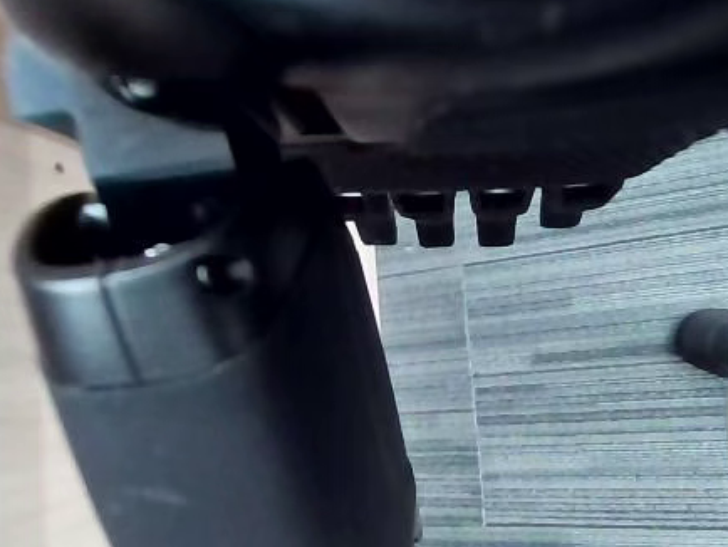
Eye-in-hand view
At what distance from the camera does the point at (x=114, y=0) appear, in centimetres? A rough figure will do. 4 cm from the camera.
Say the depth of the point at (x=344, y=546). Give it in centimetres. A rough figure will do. It's roughly 6 cm from the lens.
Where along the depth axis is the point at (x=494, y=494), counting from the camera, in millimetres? Roughly 561 mm.
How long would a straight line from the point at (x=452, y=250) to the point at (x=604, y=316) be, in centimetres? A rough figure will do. Approximately 20 cm.
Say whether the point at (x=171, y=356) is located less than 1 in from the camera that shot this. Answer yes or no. no
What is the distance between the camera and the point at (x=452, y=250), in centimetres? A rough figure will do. Roughly 62 cm from the viewpoint.
